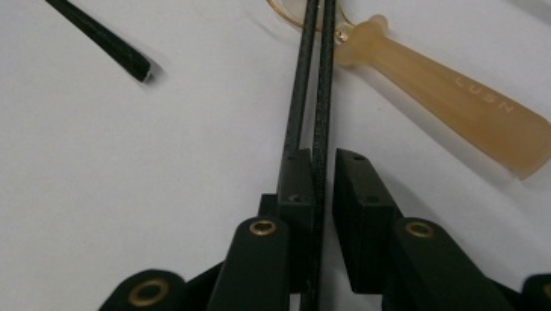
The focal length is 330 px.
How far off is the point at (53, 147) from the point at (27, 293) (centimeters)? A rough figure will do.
6
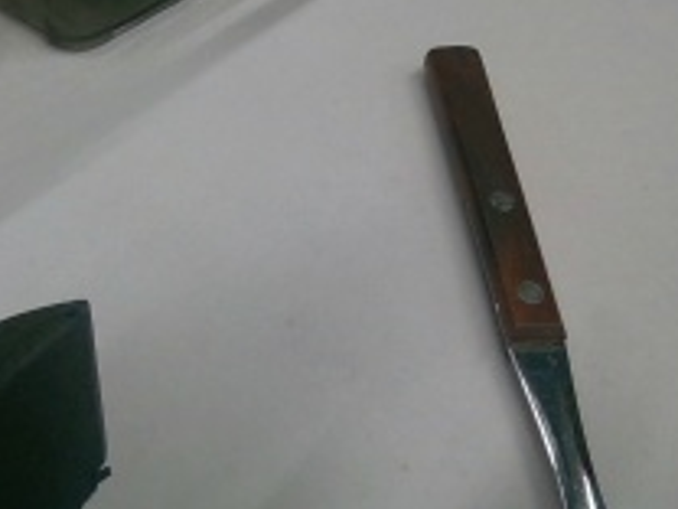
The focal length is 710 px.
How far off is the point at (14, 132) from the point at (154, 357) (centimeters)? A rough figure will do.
8
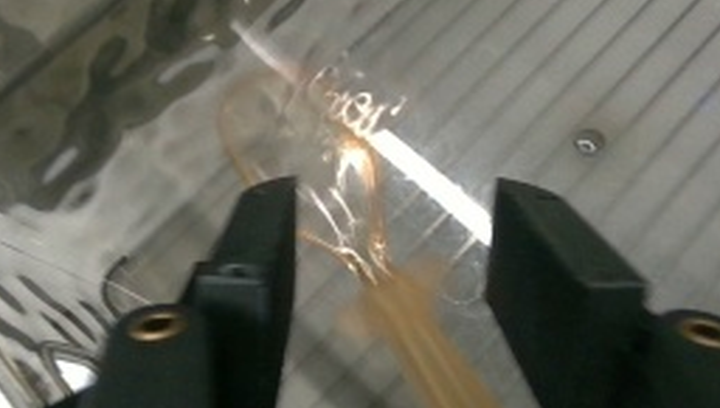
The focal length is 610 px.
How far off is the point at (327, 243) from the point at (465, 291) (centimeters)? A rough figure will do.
4
